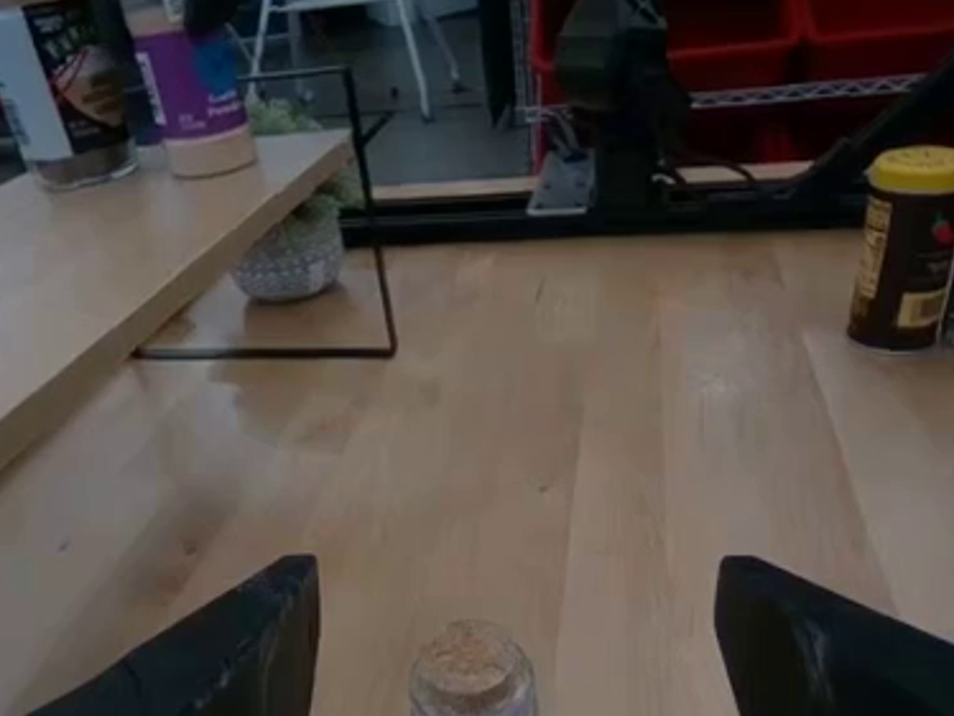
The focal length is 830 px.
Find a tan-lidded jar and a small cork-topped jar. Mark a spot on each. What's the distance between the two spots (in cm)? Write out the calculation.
Tan-lidded jar: at (59, 85), depth ≈ 40.7 cm
Small cork-topped jar: at (473, 689), depth ≈ 23.9 cm
Difference across the image ≈ 32.1 cm
Depth difference = 40.7 - 23.9 = 16.8 cm
Total distance = √(difference across the image² + depth difference²) = √(32.1² + 16.8²) = 36.2 cm
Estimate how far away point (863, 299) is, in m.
0.477
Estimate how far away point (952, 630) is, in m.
0.308
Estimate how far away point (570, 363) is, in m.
0.509
